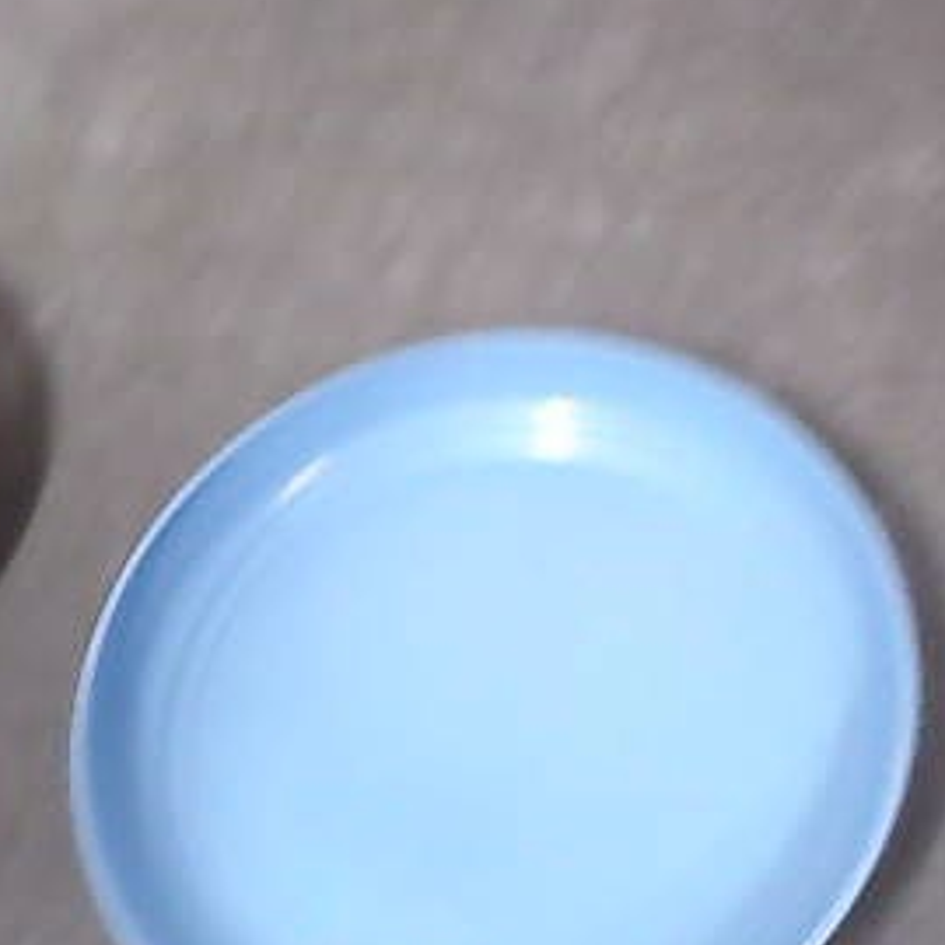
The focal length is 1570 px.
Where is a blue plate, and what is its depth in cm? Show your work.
Position in the image: (512, 659)
Opposite edges: (74, 794), (915, 645)
Apparent size = √((915 - 74)² + (794 - 645)²) = 854 px
Real size ≈ 19.9 cm
Distance from the camera = focal length × real size / apparent size = 1570 × 19.9 / 854 = 36.6 cm
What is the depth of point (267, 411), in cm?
44.7
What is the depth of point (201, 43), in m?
0.521
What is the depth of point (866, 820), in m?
0.338
